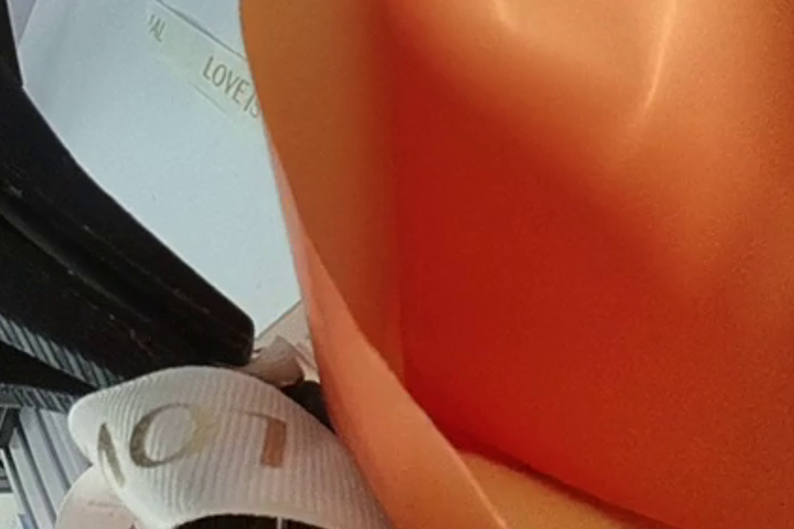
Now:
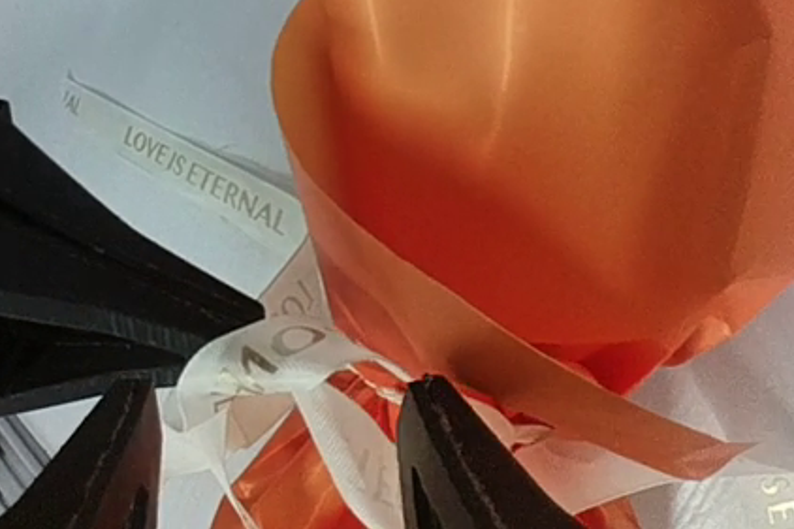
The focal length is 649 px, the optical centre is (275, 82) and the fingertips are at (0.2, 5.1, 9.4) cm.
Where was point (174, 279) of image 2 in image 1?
[114, 258]
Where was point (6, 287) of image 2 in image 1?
out of view
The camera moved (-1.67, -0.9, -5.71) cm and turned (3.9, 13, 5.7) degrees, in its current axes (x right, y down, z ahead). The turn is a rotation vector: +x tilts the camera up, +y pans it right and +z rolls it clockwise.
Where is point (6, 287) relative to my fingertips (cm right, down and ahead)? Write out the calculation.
In image 1: out of view, so can't triangulate
Depth by eye ≈ 10.9 cm
Right of the camera ≈ -5.0 cm
Down from the camera ≈ 3.8 cm
From the fingertips = (right, down, depth) - fingertips = (-5.0, 3.8, 10.9) - (0.2, 5.1, 9.4) = (-5.2, -1.3, 1.5) cm
Between the fingers? no
